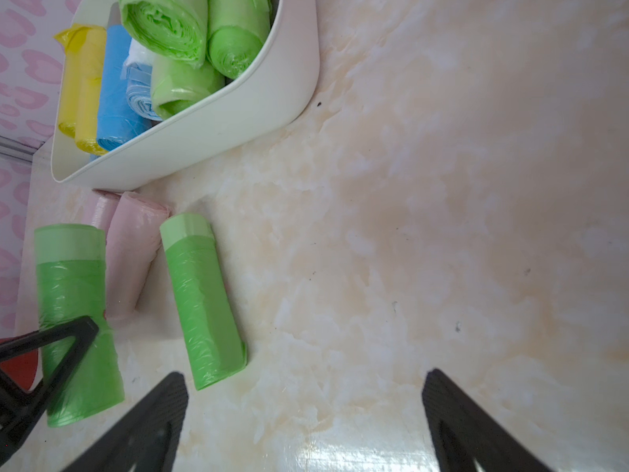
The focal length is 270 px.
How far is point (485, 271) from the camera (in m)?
0.164
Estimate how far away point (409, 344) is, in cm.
17.9
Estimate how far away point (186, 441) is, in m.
0.266
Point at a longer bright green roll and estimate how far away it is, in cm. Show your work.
Pixel: (167, 22)
Edges: (128, 32), (207, 32)
Size in pixels = 207 − 128 = 79 px
True size ≈ 5.2 cm
Depth = focal length × true size ÷ size in pixels = 270 × 5.2 ÷ 79 = 17.8 cm
